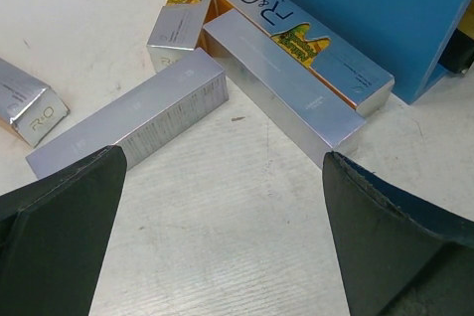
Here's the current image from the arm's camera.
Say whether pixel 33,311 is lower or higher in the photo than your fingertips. lower
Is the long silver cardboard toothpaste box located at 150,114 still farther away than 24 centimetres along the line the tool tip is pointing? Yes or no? no
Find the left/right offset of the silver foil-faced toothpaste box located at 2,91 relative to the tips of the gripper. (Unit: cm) left 19.8 centimetres
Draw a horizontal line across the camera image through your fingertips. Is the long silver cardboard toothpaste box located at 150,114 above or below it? above
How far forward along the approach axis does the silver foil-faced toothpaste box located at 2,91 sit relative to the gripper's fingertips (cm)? around 14.2 centimetres
